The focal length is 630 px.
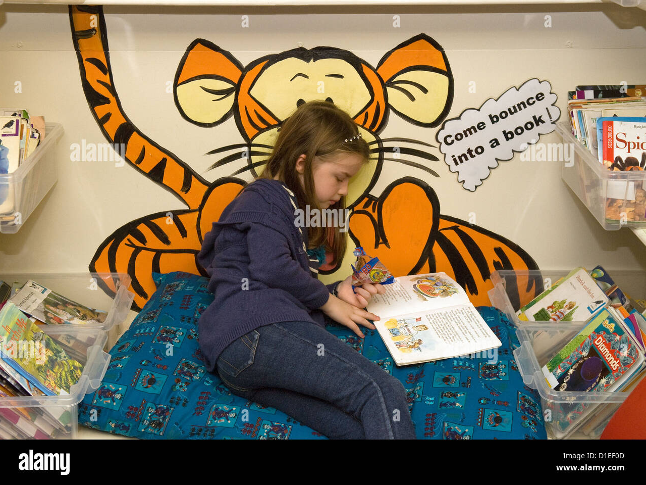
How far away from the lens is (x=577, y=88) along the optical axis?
1.69 metres

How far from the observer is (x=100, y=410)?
1.39 meters

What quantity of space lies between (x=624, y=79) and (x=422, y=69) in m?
0.54

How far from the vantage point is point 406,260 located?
1.86 meters

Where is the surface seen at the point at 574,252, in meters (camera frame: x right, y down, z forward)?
(0.74, 0.03, 1.87)

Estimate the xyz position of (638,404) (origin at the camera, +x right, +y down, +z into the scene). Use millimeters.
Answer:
(593, 304, 1192)

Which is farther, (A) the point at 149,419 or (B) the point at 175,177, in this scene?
(B) the point at 175,177

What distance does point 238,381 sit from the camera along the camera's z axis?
139 cm

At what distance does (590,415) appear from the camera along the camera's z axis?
4.52 feet

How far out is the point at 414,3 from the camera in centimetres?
157

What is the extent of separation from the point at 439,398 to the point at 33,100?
131cm

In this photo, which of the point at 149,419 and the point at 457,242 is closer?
the point at 149,419

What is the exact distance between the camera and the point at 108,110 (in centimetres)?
172

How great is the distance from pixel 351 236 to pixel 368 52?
511mm

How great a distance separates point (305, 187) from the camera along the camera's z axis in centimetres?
162

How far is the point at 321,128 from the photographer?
160cm

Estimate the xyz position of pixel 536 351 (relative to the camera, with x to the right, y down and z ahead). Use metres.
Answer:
(0.54, 0.28, 1.60)

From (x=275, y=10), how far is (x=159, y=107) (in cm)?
40

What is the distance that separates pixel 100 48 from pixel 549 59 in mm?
1192

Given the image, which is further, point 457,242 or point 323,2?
point 457,242

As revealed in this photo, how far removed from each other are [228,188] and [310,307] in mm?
441
